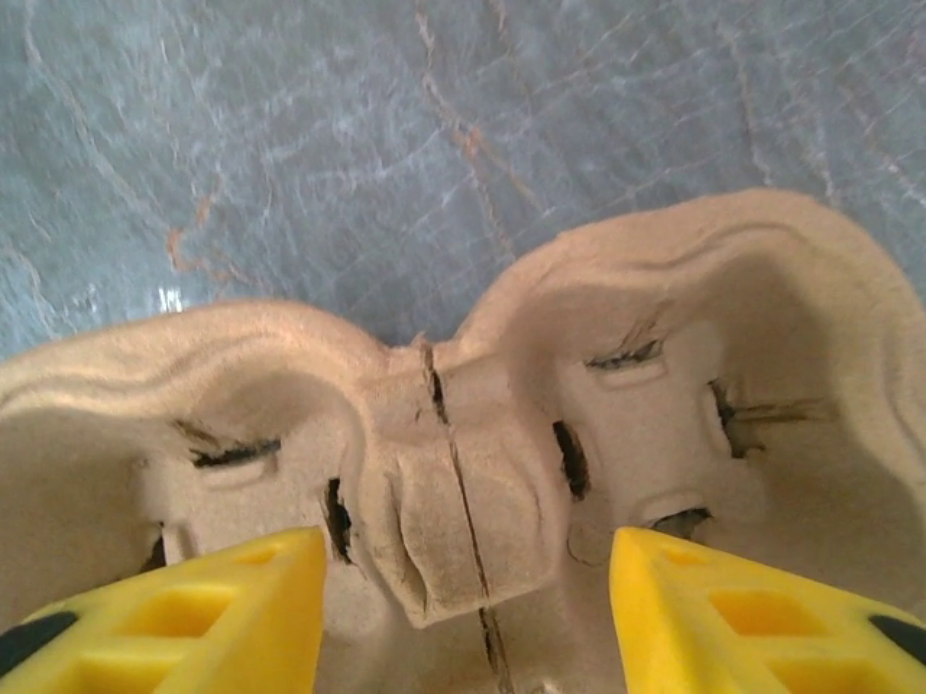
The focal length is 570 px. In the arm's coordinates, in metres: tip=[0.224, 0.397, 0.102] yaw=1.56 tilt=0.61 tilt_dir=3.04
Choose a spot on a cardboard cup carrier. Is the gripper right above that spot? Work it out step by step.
Cardboard cup carrier: pixel (660, 239)
Spot straight below the gripper: (465, 533)
Gap right in the picture ≈ 0.041 m
Gap up in the picture ≈ 0.060 m
Picture right, in the arm's axes = (cos(yaw), sin(yaw)) = (cos(1.56), sin(1.56)) = (0.011, 1.000)
Picture up, in the arm's axes = (-sin(yaw), cos(yaw)) = (-1.000, 0.011)
Move = gap right · picture right + gap up · picture up = 0.041 · (0.011, 1.000) + 0.060 · (-1.000, 0.011) = (-0.060, 0.042) m
Goal = tip + move = (0.224, 0.397) + (-0.060, 0.042) = (0.164, 0.439) m
Distance to move = √((-0.060)² + 0.042²) = 0.073 m
Lined up (within 0.02 m)? 0.073 ≥ 0.02, so no
